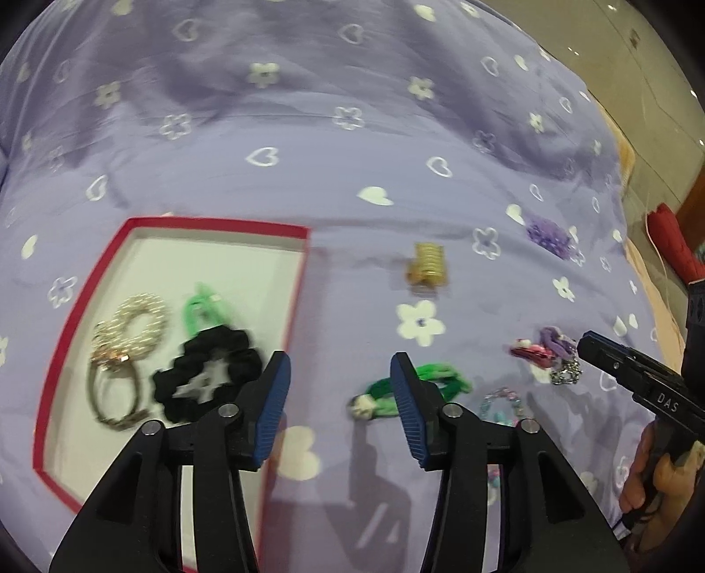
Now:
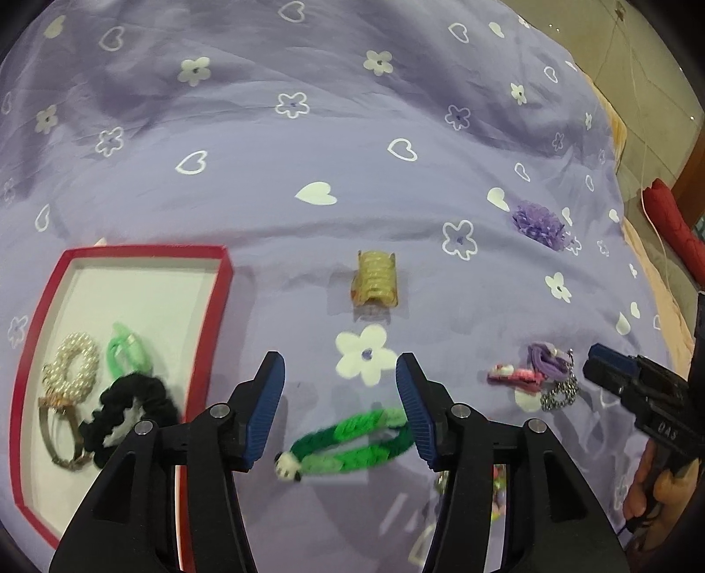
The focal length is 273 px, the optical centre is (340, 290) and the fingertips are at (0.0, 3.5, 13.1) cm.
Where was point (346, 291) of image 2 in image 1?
[403, 274]
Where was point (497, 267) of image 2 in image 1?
[515, 268]
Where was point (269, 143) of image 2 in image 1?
[330, 148]
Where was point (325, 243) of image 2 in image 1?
[386, 235]
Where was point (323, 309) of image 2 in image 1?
[385, 285]
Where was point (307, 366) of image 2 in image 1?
[374, 329]
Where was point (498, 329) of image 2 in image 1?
[517, 314]
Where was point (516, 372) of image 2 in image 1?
[532, 346]
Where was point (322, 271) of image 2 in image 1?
[384, 256]
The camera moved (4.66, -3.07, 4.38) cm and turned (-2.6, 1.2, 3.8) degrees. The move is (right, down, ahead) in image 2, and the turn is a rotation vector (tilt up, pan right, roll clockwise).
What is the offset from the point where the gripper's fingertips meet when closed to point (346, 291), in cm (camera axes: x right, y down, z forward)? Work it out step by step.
Match in image 1: (403, 274)
Lens distortion: small
With the camera's turn undone = (403, 274) rotated by (2.6, -1.2, -3.8) degrees = (396, 258)
Parallax in x = 396 - 346 = 50 px
Pixels from centre = 396 - 340 = 56 px
Depth = (focal length · move right - pixels from centre · move ahead) / parallax = (273 · 4.66 - 56 · 4.38) / 50 = (1272.18 - 245.28) / 50 = 1026.9 / 50 = 20.5 cm
Right of the camera = (x - centre x) · depth / focal length = (346 - 340) · 20.5 / 273 = 0.5 cm
Down from the camera = (y - centre y) · depth / focal length = (291 - 290) · 20.5 / 273 = 0.1 cm
From the fingertips = (right, down, depth) - fingertips = (0.5, 0.1, 20.5) - (0.0, 3.5, 13.1) = (0.5, -3.4, 7.4) cm
Between the fingers? no
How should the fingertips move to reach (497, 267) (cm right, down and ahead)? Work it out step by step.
Match in image 1: (515, 268)
Lens distortion: too large to triangulate
Depth by eye ≈ 23.4 cm
Right of the camera ≈ 15.4 cm
Down from the camera ≈ -2.2 cm
From the fingertips = (right, down, depth) - fingertips = (15.4, -2.2, 23.4) - (0.0, 3.5, 13.1) = (15.4, -5.7, 10.3) cm
Between the fingers? no
